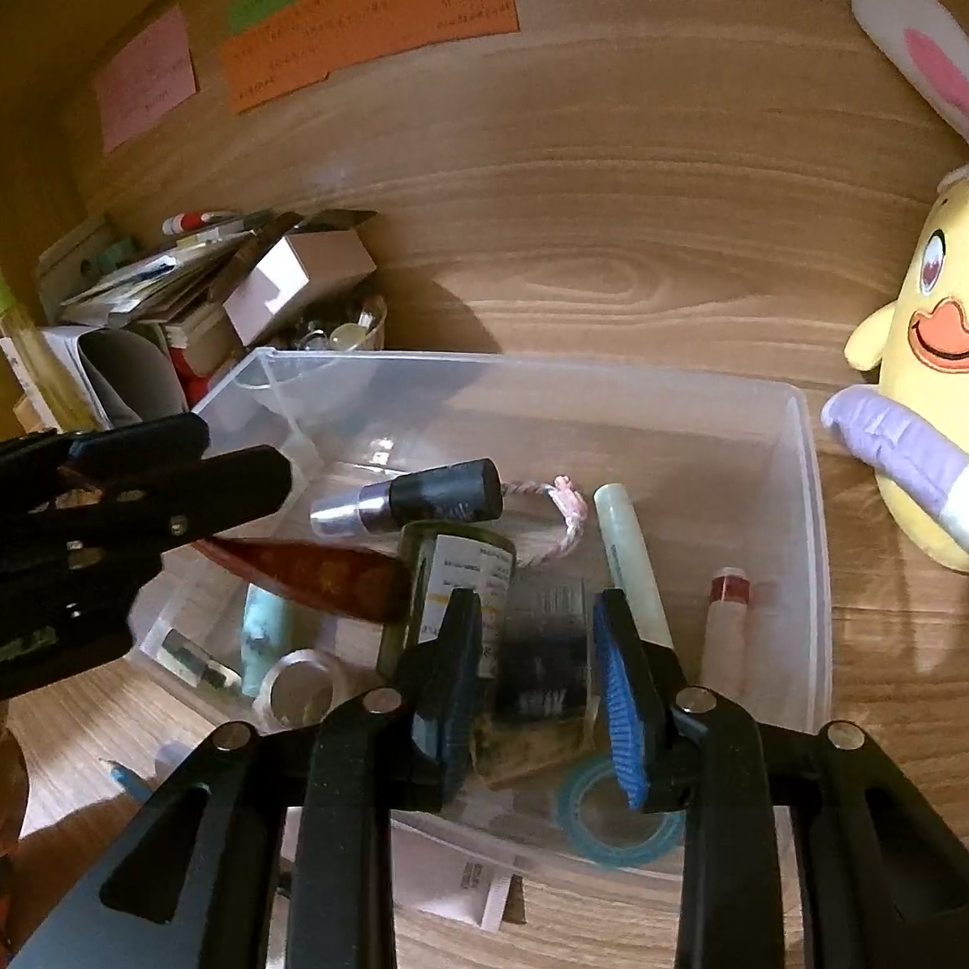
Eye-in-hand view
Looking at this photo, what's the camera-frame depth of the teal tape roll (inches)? 5.3 inches
